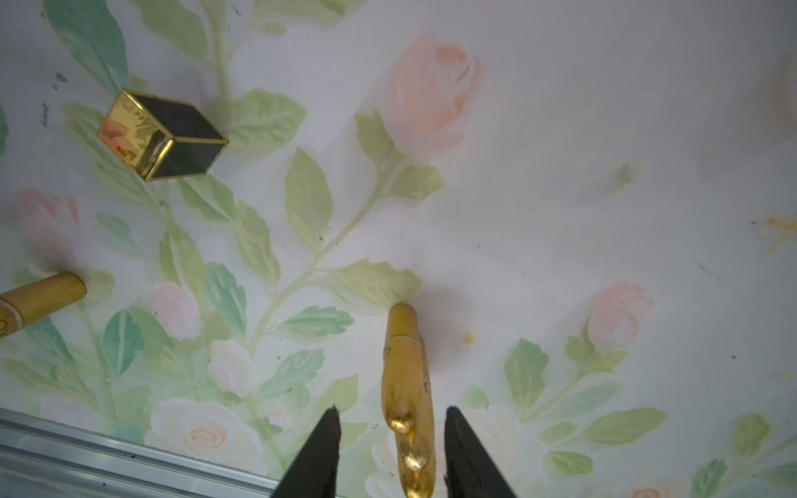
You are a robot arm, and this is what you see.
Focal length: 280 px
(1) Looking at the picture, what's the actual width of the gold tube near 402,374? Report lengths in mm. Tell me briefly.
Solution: 17 mm wide.
